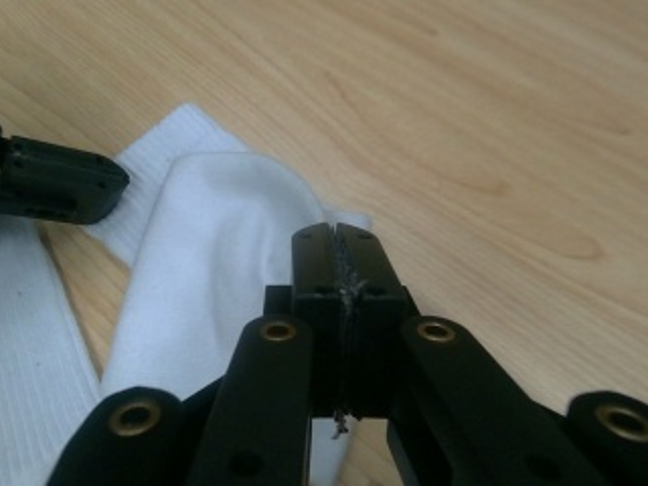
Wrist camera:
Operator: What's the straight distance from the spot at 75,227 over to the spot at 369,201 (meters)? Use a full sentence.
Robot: The real-world distance between the spot at 75,227 and the spot at 369,201 is approximately 0.120 m.
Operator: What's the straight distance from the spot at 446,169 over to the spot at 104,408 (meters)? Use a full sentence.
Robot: The real-world distance between the spot at 446,169 and the spot at 104,408 is approximately 0.166 m.
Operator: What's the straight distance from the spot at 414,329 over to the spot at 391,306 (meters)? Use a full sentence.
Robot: The real-world distance between the spot at 414,329 and the spot at 391,306 is approximately 0.005 m.
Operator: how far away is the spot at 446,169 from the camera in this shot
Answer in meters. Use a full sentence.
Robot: Relative to the camera, the spot at 446,169 sits at a depth of 0.192 m.
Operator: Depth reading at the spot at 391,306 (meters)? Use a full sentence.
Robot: The z-distance from the camera to the spot at 391,306 is 0.078 m.
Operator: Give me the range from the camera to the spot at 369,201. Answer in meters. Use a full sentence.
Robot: The camera sees the spot at 369,201 at a depth of 0.183 m.
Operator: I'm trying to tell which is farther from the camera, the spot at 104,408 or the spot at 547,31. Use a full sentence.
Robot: Of the spot at 104,408 and the spot at 547,31, the one farther from the camera is the spot at 547,31.
